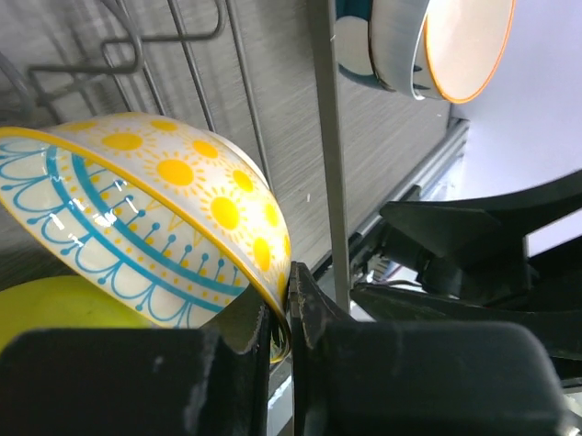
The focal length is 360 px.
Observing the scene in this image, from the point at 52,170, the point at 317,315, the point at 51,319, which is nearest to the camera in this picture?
the point at 317,315

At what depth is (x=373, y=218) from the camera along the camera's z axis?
0.492 metres

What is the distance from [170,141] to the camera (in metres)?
0.105

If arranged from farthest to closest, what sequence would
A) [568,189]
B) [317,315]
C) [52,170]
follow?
1. [568,189]
2. [52,170]
3. [317,315]

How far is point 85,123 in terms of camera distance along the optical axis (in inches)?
4.13

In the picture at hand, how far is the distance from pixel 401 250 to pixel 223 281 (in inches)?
14.72

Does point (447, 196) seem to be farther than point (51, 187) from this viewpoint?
Yes

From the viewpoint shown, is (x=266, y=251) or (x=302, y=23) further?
(x=302, y=23)

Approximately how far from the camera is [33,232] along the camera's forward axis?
0.474ft

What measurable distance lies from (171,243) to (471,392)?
16.0 cm

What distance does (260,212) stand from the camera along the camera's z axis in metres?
0.113

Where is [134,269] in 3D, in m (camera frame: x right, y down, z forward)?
(-0.075, 0.025, 0.172)

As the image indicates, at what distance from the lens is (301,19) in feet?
0.865

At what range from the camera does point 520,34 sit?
0.540m

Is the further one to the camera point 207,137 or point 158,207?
point 158,207

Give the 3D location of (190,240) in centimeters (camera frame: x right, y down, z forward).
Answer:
(-4.8, 1.1, 17.3)

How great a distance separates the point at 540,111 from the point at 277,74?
0.533 metres

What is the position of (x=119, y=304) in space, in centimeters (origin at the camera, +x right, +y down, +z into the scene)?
(-8.5, 4.3, 17.7)

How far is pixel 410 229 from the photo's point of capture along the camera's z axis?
0.843 feet

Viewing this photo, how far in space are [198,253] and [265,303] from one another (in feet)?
0.278

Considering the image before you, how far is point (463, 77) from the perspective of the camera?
263 mm

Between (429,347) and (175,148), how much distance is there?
0.090 metres

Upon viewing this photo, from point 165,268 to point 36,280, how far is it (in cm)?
6.8
